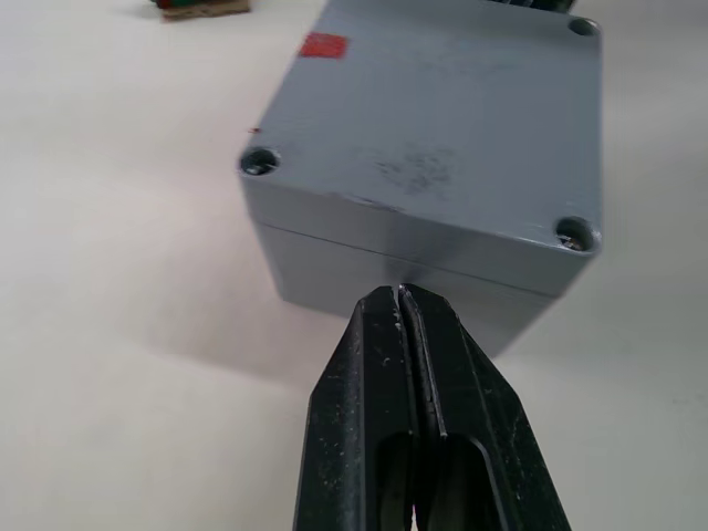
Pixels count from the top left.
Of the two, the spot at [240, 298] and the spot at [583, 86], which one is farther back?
The spot at [240, 298], it's more distant.
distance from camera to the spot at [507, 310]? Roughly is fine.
Depth: 95 millimeters.
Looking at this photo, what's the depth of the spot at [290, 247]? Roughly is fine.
101 millimeters from the camera.
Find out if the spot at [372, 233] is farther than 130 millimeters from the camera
no
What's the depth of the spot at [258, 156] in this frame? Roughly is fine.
86 millimeters or so.
